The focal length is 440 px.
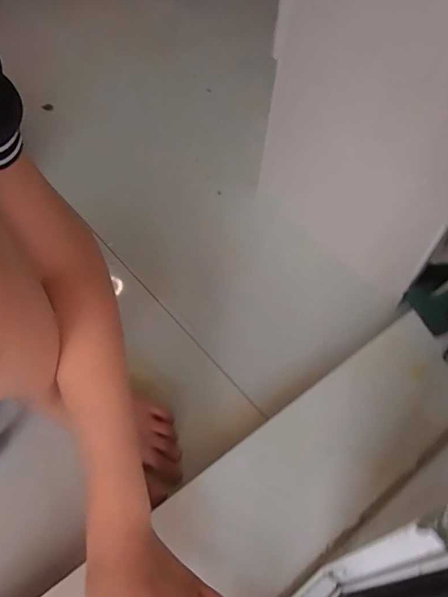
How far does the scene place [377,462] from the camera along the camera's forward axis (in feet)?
1.393

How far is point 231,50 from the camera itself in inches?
38.48

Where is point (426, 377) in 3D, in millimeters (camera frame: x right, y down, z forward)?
(213, 86, 487)

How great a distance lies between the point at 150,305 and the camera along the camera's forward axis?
589 millimetres

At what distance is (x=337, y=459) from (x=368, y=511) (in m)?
0.051

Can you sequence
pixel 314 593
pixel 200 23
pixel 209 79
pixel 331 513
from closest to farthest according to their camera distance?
pixel 314 593
pixel 331 513
pixel 209 79
pixel 200 23

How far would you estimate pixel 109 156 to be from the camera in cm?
75.4

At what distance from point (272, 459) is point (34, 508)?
10.43 inches

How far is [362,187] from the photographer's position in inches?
29.19

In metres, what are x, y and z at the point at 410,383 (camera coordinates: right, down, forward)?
(0.195, 0.093, 0.483)

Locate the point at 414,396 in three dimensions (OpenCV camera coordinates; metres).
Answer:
(0.196, 0.104, 0.474)

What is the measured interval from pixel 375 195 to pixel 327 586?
1.890 feet

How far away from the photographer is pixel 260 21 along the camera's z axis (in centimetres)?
104.7

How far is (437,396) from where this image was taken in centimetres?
47.3

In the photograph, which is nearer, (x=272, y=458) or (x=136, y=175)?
(x=272, y=458)

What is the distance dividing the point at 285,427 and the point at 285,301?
0.715 feet

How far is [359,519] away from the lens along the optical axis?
15.23 inches

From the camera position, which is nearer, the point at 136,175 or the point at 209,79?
the point at 136,175

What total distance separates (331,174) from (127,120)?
359 millimetres

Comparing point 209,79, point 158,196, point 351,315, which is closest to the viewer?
point 351,315

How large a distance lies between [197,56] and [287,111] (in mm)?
413

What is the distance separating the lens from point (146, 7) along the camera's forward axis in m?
1.227

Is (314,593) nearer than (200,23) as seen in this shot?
Yes
